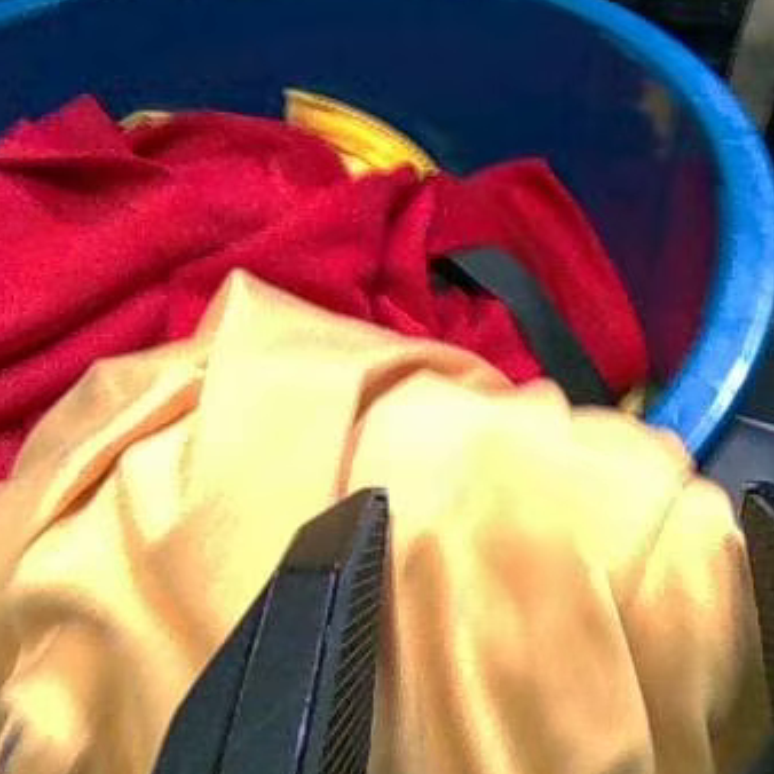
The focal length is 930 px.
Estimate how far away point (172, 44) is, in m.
0.372
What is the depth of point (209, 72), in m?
0.383
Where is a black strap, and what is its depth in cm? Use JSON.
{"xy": [491, 269], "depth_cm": 34.2}
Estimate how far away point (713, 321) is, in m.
0.223
